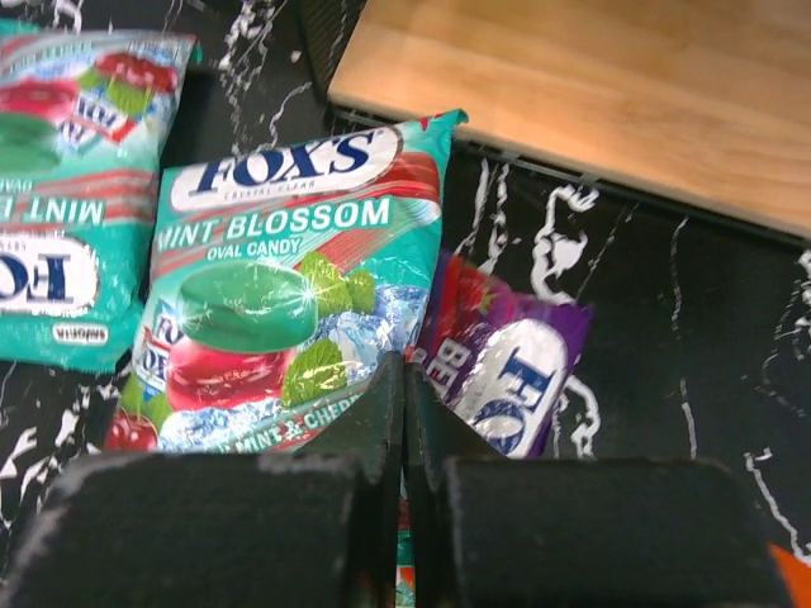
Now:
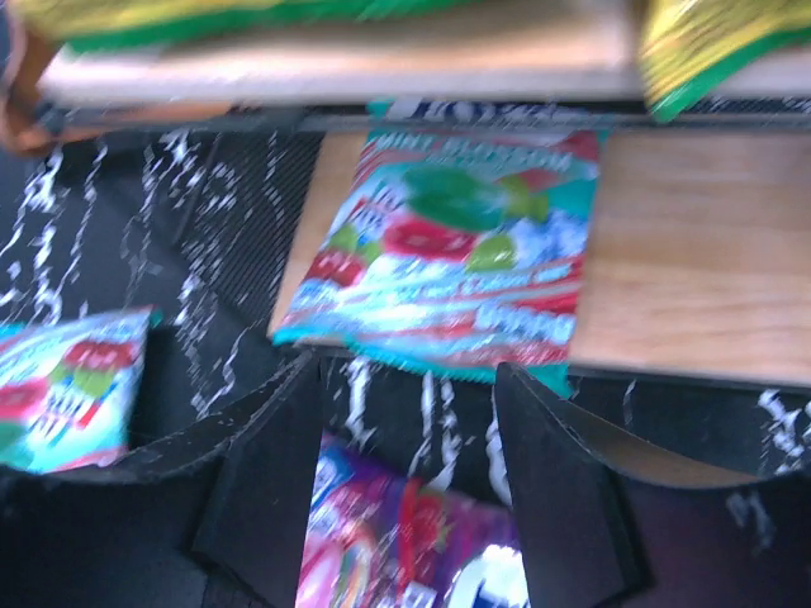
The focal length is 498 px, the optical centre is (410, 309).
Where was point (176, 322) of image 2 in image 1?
[220, 66]
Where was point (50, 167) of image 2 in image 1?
out of view
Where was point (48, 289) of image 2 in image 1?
[68, 2]
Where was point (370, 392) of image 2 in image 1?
hidden
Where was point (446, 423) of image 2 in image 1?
[496, 221]
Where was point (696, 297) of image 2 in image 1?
[777, 145]
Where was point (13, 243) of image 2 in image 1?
out of view
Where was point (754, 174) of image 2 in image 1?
out of view
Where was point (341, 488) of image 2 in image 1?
hidden
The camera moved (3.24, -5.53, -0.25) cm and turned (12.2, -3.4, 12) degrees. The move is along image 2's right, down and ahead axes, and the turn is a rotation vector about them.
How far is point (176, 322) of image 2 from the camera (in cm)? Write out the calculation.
Same point in image 1: (220, 66)
Lens distortion: small
Without the rotation = (220, 66) rotated by (-12.2, 3.4, -12) degrees = (233, 226)
Disparity in y = 226 − 322 = -96 px
Pixels from centre = 226 − 309 = -83 px
Depth = (focal length × move down − pixels from centre × move ahead) / disparity = (498 × (-5.53) − (-83) × (-0.25)) / (-96) = (-2753.94 − 20.75) / (-96) = -2774.69 / (-96) = 28.9 cm
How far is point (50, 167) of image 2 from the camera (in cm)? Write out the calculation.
Same point in image 1: out of view, so can't triangulate
Estimated depth ≈ 35.7 cm
